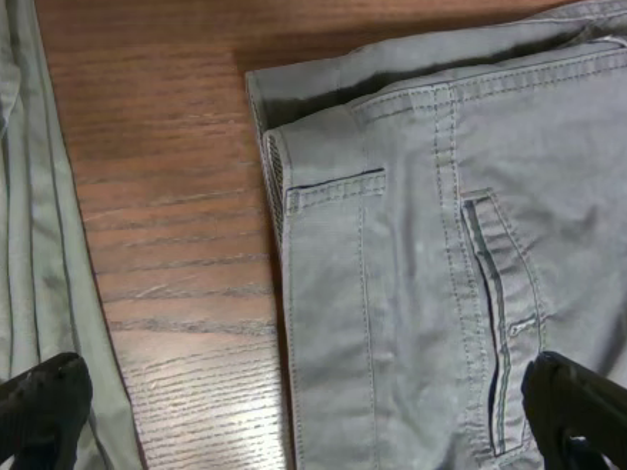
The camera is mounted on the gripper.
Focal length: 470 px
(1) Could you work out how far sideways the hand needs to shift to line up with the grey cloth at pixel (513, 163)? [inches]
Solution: 3.9 inches right
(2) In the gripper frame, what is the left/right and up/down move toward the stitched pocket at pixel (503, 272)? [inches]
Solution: 3.7 inches right and 2.0 inches down
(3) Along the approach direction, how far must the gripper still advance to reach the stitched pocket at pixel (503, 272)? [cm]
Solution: 11.8 centimetres
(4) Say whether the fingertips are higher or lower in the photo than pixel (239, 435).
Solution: higher
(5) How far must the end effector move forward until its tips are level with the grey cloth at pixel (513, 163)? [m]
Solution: 0.142 metres
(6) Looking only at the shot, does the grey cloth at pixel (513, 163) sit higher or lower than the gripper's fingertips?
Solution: higher
